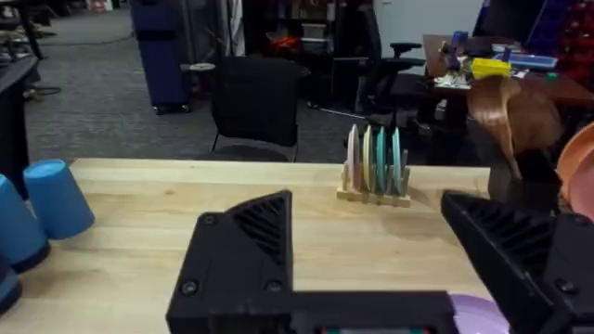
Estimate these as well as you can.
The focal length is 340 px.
distance the surface at (381, 167) and the surface at (391, 28)
A: 3.46 m B: 2.20 m C: 5.44 m
-> A
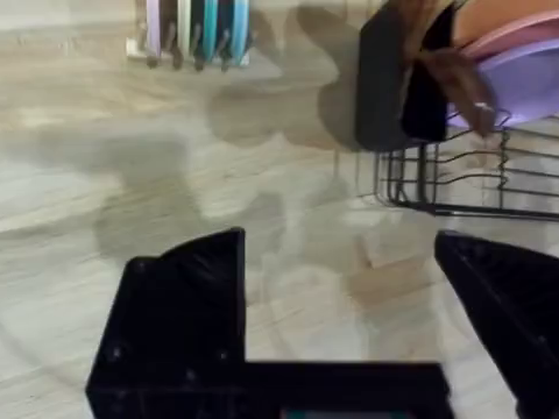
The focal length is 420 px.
distance the surface at (158, 91) and the surface at (372, 204)
A: 0.29 m B: 0.60 m C: 1.27 m D: 2.67 m
-> A
